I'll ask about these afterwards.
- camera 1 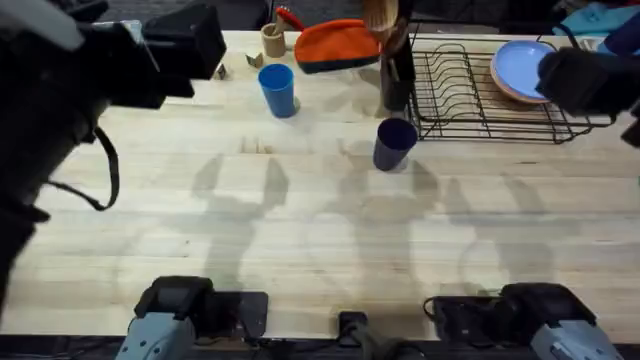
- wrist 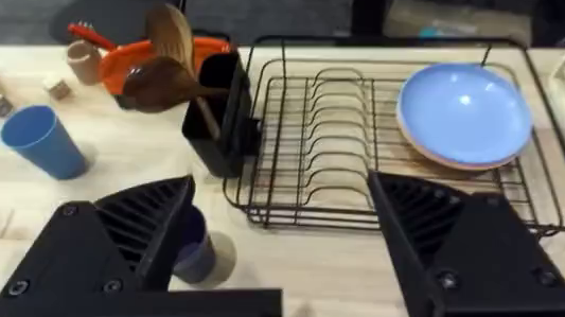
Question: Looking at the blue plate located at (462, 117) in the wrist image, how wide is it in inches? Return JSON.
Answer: {"value_in": 7.1}

